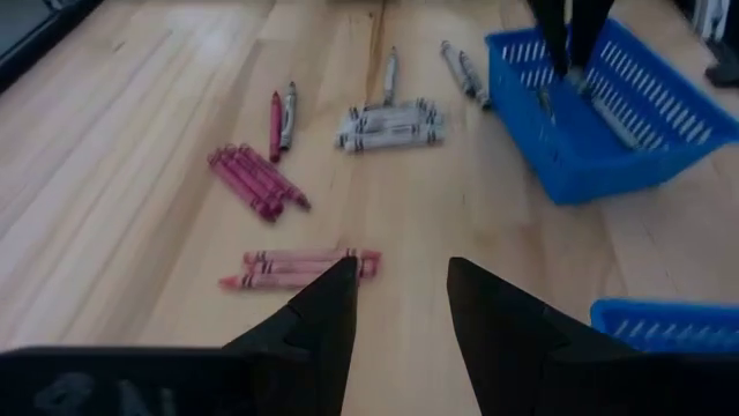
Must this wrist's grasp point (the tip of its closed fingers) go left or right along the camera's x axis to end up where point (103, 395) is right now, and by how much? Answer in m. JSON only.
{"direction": "left", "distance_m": 0.035}

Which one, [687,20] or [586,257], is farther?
[687,20]

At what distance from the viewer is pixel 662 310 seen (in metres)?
0.164

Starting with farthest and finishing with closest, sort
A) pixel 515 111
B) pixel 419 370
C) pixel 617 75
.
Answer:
pixel 617 75 → pixel 515 111 → pixel 419 370

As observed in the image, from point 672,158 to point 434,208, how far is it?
0.153 metres

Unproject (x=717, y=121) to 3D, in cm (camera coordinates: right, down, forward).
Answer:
(22.0, -5.7, 23.6)

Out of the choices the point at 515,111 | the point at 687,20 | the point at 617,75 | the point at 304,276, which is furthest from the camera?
the point at 687,20

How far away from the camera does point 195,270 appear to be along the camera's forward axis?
0.254 metres

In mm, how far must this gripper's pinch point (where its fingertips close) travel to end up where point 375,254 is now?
138

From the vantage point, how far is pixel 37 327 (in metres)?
0.235

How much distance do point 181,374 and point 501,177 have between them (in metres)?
0.282

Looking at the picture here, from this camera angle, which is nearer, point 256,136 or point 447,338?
point 447,338

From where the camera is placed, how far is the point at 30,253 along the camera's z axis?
269 millimetres

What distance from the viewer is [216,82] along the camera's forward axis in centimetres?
38.3

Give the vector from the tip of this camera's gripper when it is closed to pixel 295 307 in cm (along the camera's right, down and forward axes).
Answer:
(-2.5, 0.0, -3.6)

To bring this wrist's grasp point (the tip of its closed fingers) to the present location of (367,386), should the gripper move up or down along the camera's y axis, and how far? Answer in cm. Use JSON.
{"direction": "down", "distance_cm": 7.7}

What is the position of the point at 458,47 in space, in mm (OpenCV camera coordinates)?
(93, -174, 397)

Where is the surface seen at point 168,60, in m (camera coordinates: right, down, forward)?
(-0.227, -0.168, 0.414)

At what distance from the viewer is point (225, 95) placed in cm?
36.9

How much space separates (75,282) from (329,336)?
27.2cm

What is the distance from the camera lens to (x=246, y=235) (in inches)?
10.59

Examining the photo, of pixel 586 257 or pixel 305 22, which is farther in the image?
pixel 305 22

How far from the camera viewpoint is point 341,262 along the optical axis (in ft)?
0.330

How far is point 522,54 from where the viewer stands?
0.316 m

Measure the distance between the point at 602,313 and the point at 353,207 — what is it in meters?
0.169

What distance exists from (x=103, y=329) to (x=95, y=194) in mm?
124

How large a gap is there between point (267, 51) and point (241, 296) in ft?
0.952
